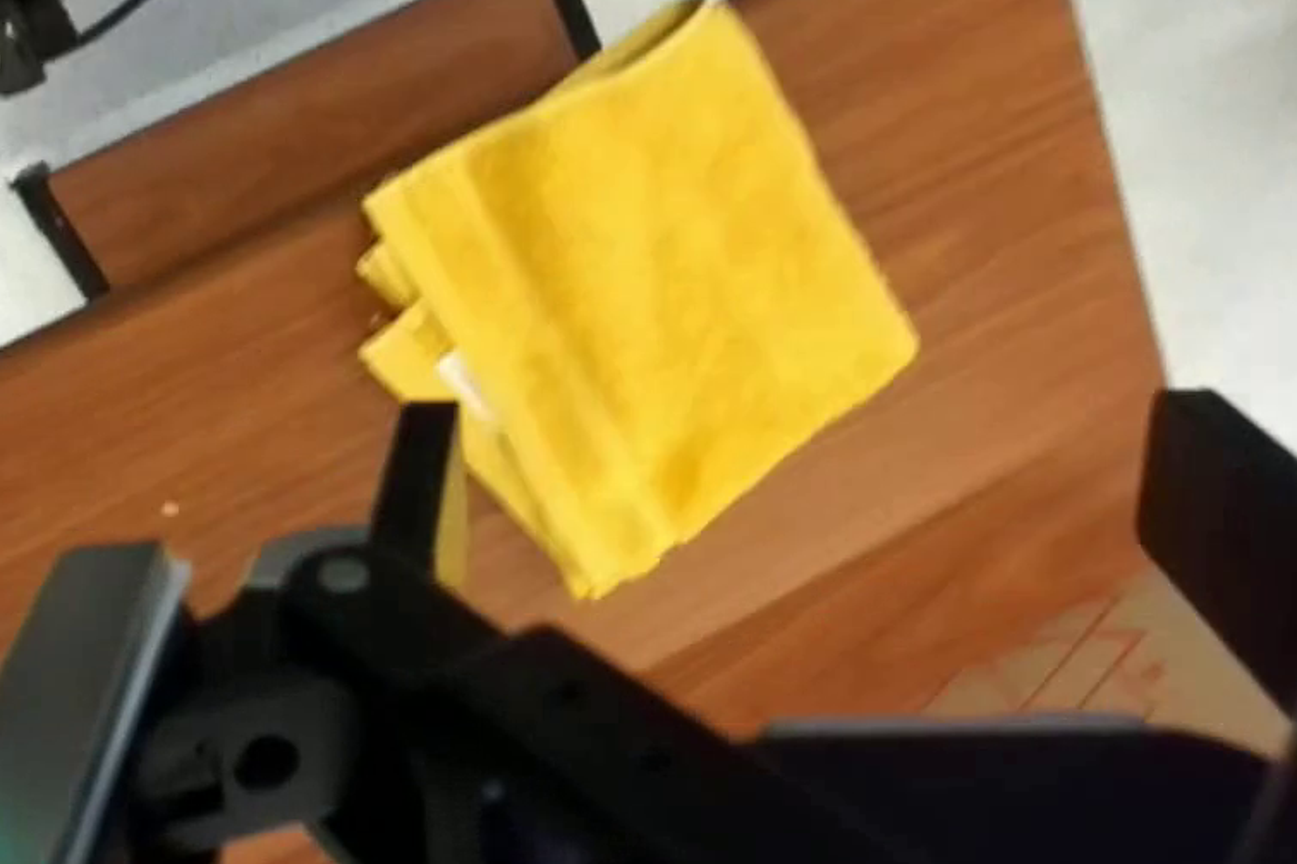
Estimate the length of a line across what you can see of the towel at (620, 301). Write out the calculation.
Actual span ≈ 17.2 cm
Opposite edges: (508, 119), (739, 495)
Apparent span = sqrt((739 - 508)^2 + (495 - 119)^2) = 441 px
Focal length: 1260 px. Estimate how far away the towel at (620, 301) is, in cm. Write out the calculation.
Depth = focal length * actual span / apparent span = 1260 * 17.2 / 441 = 49.1 cm
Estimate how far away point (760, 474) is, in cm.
49.7
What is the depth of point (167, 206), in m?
1.073
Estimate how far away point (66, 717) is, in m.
0.093
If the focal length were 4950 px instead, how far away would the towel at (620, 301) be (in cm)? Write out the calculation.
Depth = focal length * actual span / apparent span = 4950 * 17.2 / 441 = 193.1 cm
